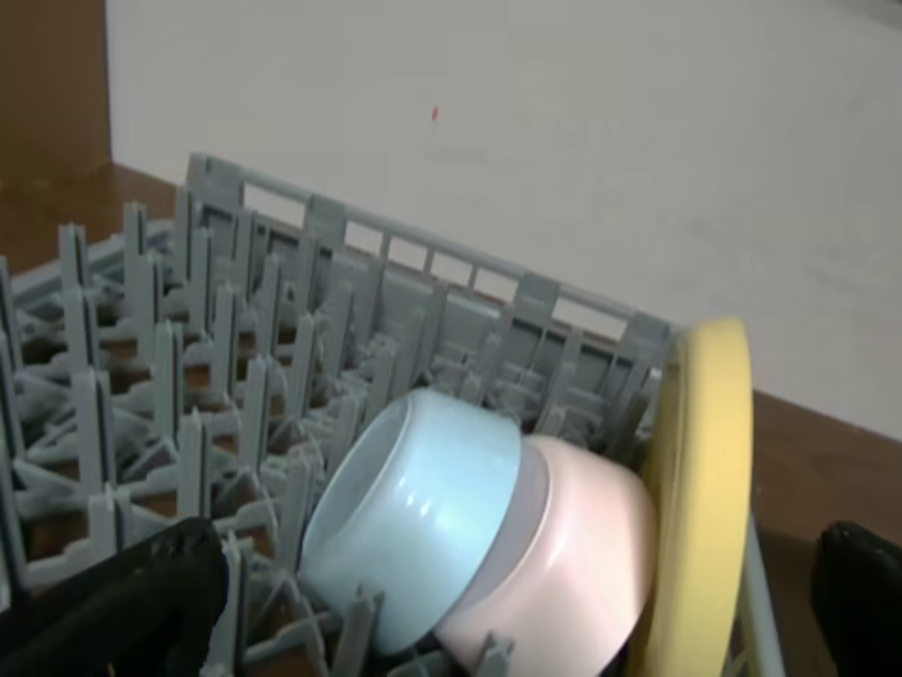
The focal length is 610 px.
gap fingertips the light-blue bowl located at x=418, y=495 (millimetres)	151
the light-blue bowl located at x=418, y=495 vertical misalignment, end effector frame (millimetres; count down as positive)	88
